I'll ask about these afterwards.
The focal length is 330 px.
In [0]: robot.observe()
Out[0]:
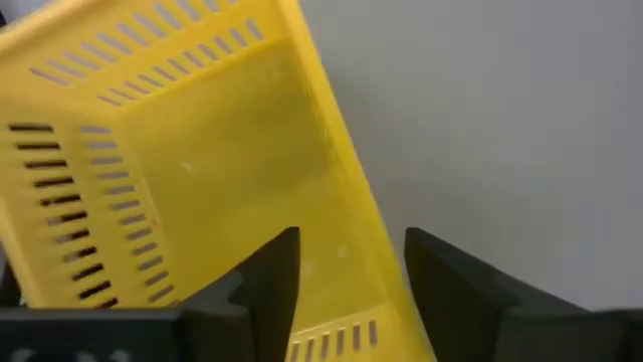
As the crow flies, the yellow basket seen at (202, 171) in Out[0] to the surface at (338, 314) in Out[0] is 3.7 in.
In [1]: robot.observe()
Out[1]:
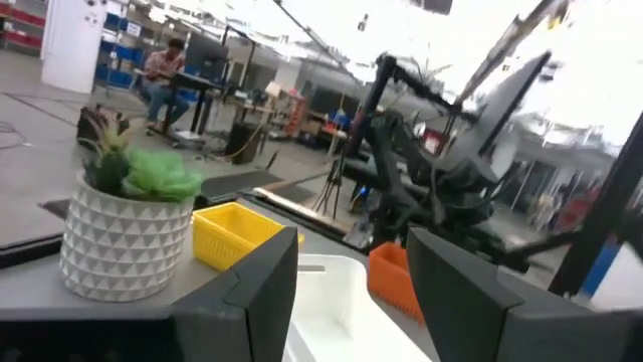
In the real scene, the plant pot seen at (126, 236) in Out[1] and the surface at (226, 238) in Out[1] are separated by 5.9 in, point to point.
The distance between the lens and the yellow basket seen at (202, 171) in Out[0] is 6.0 in.
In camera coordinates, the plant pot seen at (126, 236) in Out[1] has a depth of 13.8 in.
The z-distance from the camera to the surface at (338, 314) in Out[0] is 6.3 in.
